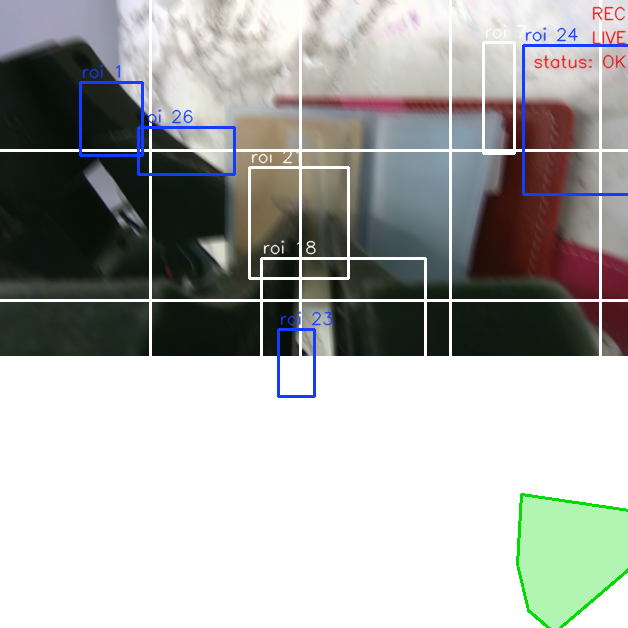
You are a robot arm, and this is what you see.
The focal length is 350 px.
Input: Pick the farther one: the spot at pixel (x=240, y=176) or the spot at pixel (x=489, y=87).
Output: spot at pixel (x=240, y=176)
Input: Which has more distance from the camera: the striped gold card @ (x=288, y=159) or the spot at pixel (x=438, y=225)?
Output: striped gold card @ (x=288, y=159)
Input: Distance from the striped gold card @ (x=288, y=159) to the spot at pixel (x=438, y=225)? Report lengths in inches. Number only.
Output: 2.6
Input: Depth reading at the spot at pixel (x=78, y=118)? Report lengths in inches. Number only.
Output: 5.7
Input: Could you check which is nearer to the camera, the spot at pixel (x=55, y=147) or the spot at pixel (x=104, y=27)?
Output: spot at pixel (x=55, y=147)
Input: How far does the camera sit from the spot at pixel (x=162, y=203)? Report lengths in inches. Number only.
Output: 6.5
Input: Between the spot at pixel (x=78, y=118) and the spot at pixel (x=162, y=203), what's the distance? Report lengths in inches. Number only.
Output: 1.9
